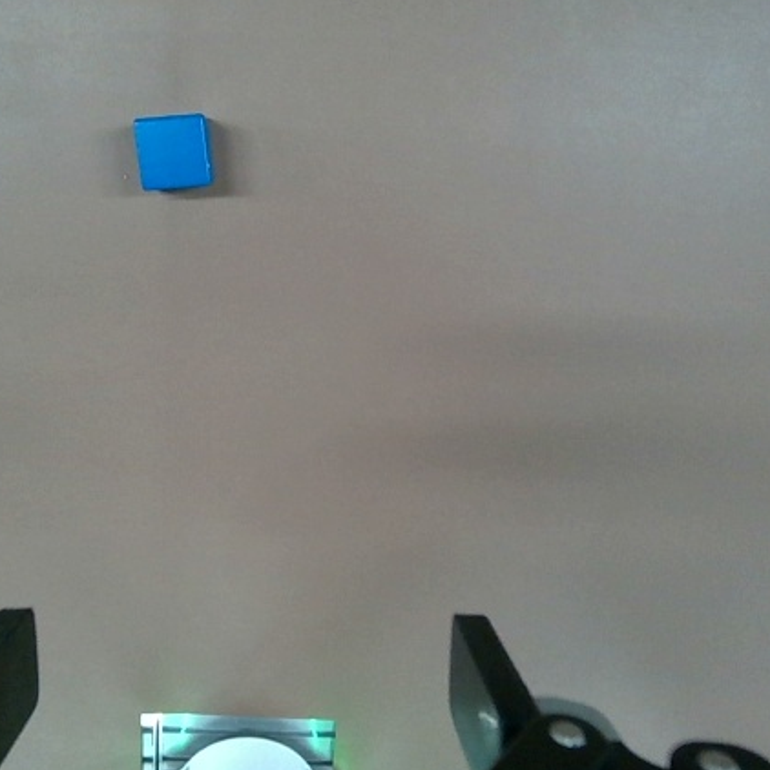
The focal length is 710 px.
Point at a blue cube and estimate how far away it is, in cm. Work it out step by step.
Position in the image: (174, 143)
Edge pixels: (170, 116), (178, 190)
Span in the image = sqrt((178 - 170)**2 + (190 - 116)**2) = 74 px
Real span ~ 5.1 cm
Distance from the camera = focal length * real span / span in the image = 710 * 5.1 / 74 = 48.9 cm
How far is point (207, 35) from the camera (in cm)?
52.2
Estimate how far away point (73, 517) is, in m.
0.64
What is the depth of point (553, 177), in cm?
56.2
